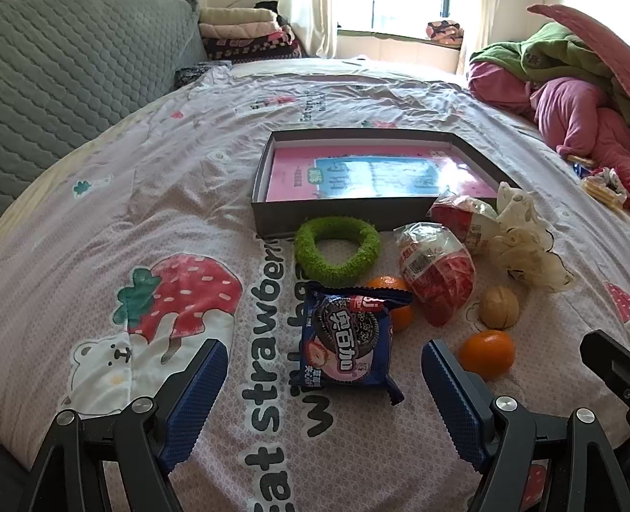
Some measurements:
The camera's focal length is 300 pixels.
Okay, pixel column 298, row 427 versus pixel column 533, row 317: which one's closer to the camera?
Pixel column 298, row 427, it seems.

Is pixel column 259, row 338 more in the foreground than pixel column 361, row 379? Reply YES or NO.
NO

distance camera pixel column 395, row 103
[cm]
Around 66.7 cm.

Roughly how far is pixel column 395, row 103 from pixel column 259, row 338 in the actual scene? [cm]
About 69.0 cm, straight-line.

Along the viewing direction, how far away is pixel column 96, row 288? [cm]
21.8 cm, roughly.

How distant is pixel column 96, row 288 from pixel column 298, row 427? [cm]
I'd say 21.3 cm.

